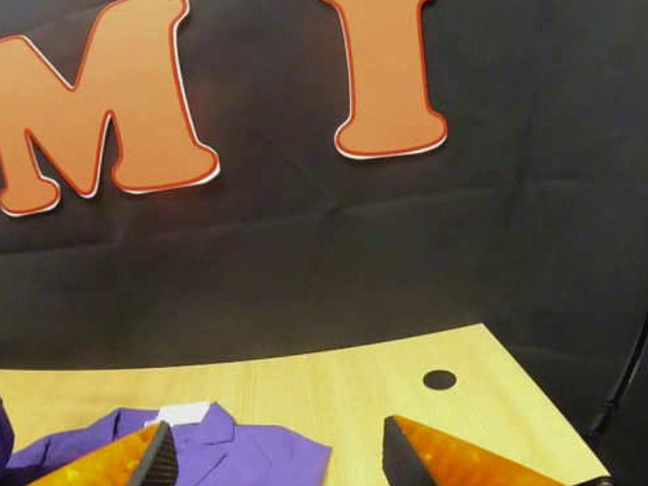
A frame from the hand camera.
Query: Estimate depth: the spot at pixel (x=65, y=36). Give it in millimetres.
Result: 394 mm.
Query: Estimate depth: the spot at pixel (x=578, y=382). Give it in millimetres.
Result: 731 mm.
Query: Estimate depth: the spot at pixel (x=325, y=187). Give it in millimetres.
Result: 554 mm.
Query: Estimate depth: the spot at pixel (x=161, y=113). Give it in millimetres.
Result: 468 mm.
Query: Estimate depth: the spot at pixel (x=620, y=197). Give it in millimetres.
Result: 611 mm.
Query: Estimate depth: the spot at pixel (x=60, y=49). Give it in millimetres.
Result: 401 mm.
